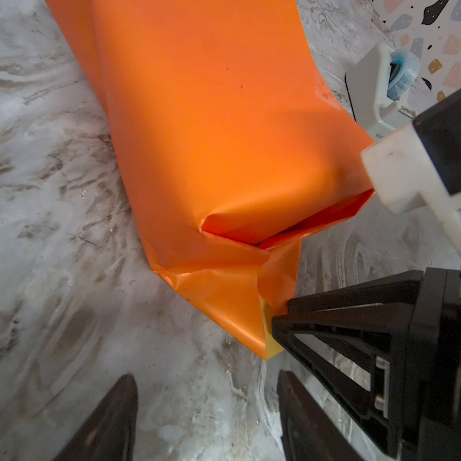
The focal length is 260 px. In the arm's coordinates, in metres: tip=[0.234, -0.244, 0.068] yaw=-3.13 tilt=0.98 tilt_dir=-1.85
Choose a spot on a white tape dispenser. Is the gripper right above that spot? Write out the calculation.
White tape dispenser: at (376, 91)
Spot straight below the gripper: (169, 382)
Gap right in the image ≈ 0.219 m
Gap up in the image ≈ 0.286 m
Image right, in the arm's axes = (cos(yaw), sin(yaw)) = (cos(-3.13), sin(-3.13)) = (-1.000, -0.012)
Image up, in the arm's axes = (-sin(yaw), cos(yaw)) = (0.012, -1.000)
Move = gap right * image right + gap up * image up = 0.219 * (-1.000, -0.012) + 0.286 * (0.012, -1.000) = (-0.216, -0.289) m
Goal = tip + move = (0.234, -0.244) + (-0.216, -0.289) = (0.018, -0.533) m
Length of the move = sqrt((-0.216)^2 + (-0.289)^2) = 0.361 m
Lined up (within 0.02 m)? 0.361 >= 0.02, so no
